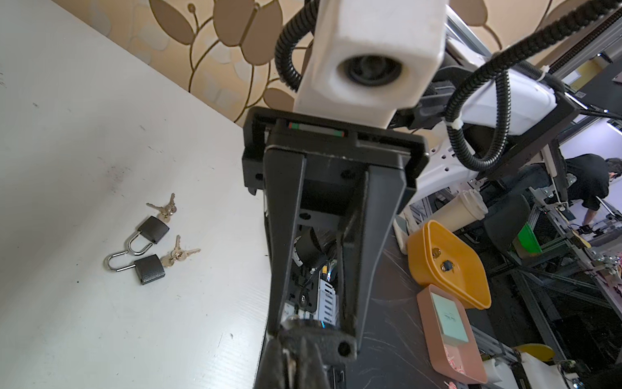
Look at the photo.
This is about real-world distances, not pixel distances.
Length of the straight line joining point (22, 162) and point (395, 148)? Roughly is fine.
around 459 mm
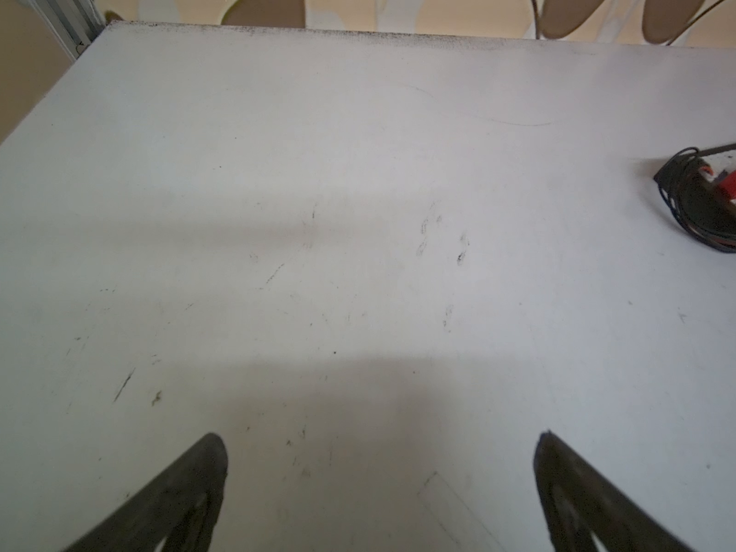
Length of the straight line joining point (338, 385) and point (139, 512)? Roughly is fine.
around 88 mm
